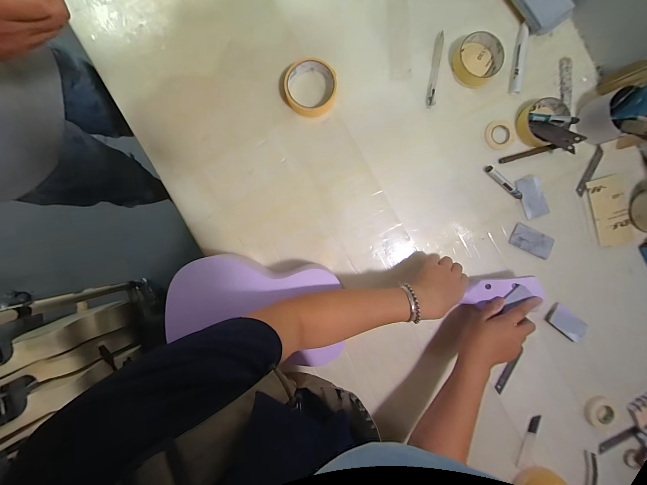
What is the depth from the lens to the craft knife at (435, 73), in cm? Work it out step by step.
Edge pixels: (440, 30), (429, 107)
Physical size across the view ≈ 13.8 cm
Apparent size = √((440 - 429)² + (107 - 30)²) = 78 px
Focal length ≈ 280 px
Depth = focal length × physical size / apparent size = 280 × 13.8 / 78 = 49.5 cm
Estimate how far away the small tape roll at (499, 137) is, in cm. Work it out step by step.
Edge pixels: (483, 135), (512, 135)
Physical size across the view ≈ 5.2 cm
Apparent size = 512 - 483 = 29 px
Depth = focal length × physical size / apparent size = 280 × 5.2 / 29 = 50.2 cm
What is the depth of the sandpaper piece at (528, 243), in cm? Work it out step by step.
Edge pixels: (511, 232), (551, 251)
Physical size across the view ≈ 8.0 cm
Apparent size = √((551 - 511)² + (251 - 232)²) = 44 px
Depth = focal length × physical size / apparent size = 280 × 8.0 / 44 = 50.9 cm
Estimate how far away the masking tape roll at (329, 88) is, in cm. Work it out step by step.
Edge pixels: (309, 58), (309, 117)
Physical size across the view ≈ 10.3 cm
Apparent size = 117 - 58 = 59 px
Depth = focal length × physical size / apparent size = 280 × 10.3 / 59 = 48.9 cm
